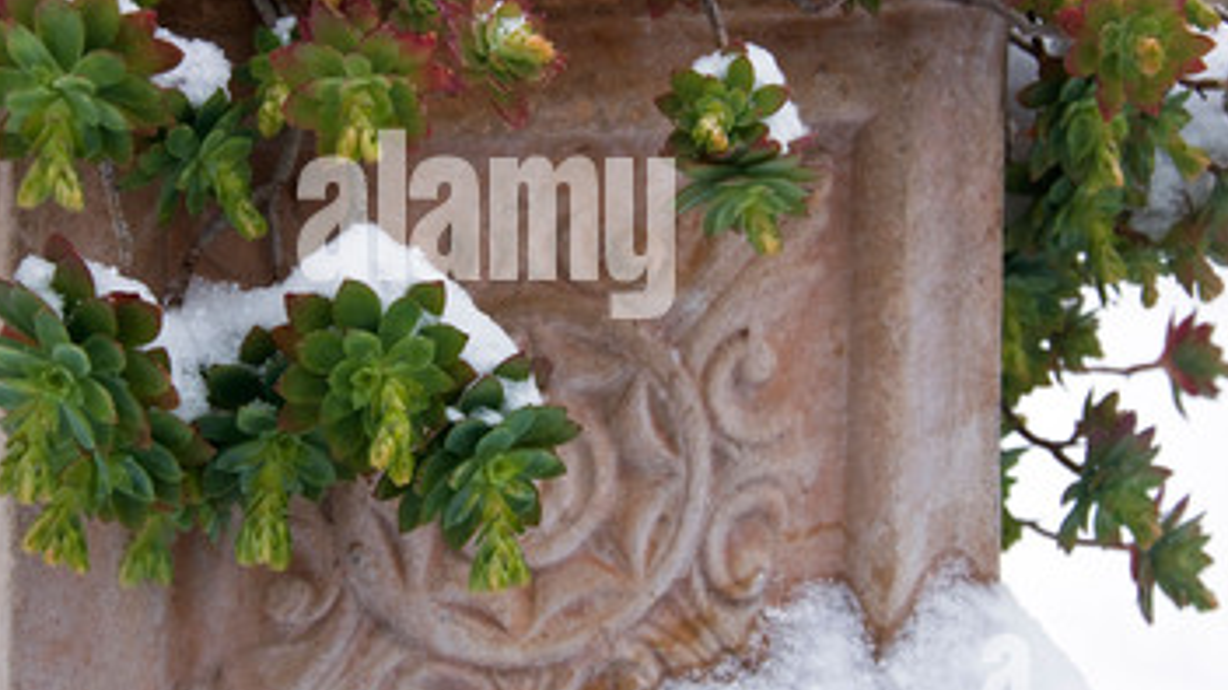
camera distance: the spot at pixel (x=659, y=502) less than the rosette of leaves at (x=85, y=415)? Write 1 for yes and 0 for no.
0
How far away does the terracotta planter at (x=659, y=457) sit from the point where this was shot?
Roughly 94.3cm.
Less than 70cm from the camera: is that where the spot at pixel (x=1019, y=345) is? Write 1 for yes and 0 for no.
0
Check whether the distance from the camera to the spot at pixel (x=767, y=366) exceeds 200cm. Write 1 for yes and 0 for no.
0
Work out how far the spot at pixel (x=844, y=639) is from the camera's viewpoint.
It's roughly 97.4cm from the lens.
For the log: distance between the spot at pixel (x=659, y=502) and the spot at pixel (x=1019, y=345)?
That's roughly 21.7cm.
